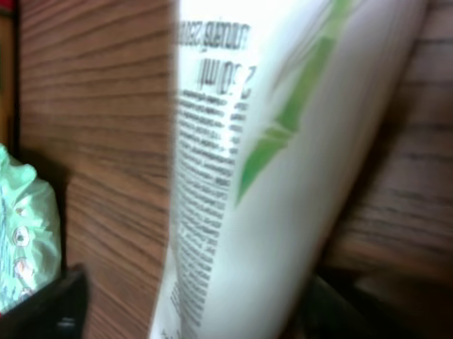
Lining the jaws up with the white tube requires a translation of 21 mm right and 64 mm up.
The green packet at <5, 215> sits 137 mm from the gripper's fingertips.
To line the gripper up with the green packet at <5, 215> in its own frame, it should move 110 mm left and 27 mm down.
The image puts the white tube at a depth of 67 mm.
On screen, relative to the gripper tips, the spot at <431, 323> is lower.
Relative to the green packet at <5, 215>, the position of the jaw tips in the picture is lower.
